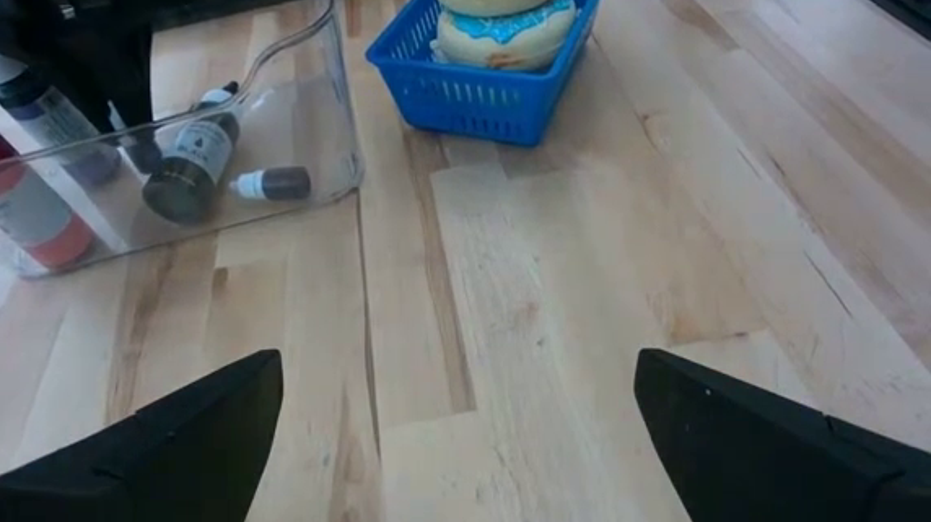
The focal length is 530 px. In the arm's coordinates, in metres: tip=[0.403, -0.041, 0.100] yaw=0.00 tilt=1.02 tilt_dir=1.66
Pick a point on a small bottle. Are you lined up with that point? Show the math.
Small bottle: pixel (179, 187)
Spot straight below the gripper: (489, 514)
Gap right in the picture ~ -0.153 m
Gap up in the picture ~ 0.163 m
Picture right, in the arm's axes = (cos(yaw), sin(yaw)) = (cos(0.00), sin(0.00)) = (1.000, 0.000)
Picture up, in the arm's axes = (-sin(yaw), cos(yaw)) = (0.000, 1.000)
Move = gap right * picture right + gap up * picture up = -0.153 * (1.000, 0.000) + 0.163 * (0.000, 1.000) = (-0.153, 0.163) m
Target = tip + move = (0.403, -0.041) + (-0.153, 0.163) = (0.250, 0.122) m
Distance to move = sqrt((-0.153)**2 + 0.163**2) = 0.224 m
Lined up (within 0.02 m)? 0.224 >= 0.02, so no
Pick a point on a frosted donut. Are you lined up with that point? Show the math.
Frosted donut: pixel (513, 43)
Spot straight below the gripper: (489, 514)
Gap right in the picture ~ 0.036 m
Gap up in the picture ~ 0.228 m
Picture right, in the arm's axes = (cos(yaw), sin(yaw)) = (cos(0.00), sin(0.00)) = (1.000, 0.000)
Picture up, in the arm's axes = (-sin(yaw), cos(yaw)) = (0.000, 1.000)
Move = gap right * picture right + gap up * picture up = 0.036 * (1.000, 0.000) + 0.228 * (0.000, 1.000) = (0.036, 0.228) m
Target = tip + move = (0.403, -0.041) + (0.036, 0.228) = (0.439, 0.187) m
Distance to move = sqrt(0.036**2 + 0.228**2) = 0.231 m
Lined up (within 0.02 m)? 0.231 >= 0.02, so no
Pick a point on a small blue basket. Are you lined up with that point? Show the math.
Small blue basket: pixel (472, 101)
Spot straight below the gripper: (489, 514)
Gap right in the picture ~ 0.010 m, after correcting for the viewing angle (in raw pixels, the point is left of the landing spot)
Gap up in the picture ~ 0.215 m
Picture right, in the arm's axes = (cos(yaw), sin(yaw)) = (cos(0.00), sin(0.00)) = (1.000, 0.000)
Picture up, in the arm's axes = (-sin(yaw), cos(yaw)) = (0.000, 1.000)
Move = gap right * picture right + gap up * picture up = 0.010 * (1.000, 0.000) + 0.215 * (0.000, 1.000) = (0.010, 0.215) m
Target = tip + move = (0.403, -0.041) + (0.010, 0.215) = (0.413, 0.174) m
Distance to move = sqrt(0.010**2 + 0.215**2) = 0.215 m
Lined up (within 0.02 m)? 0.215 >= 0.02, so no
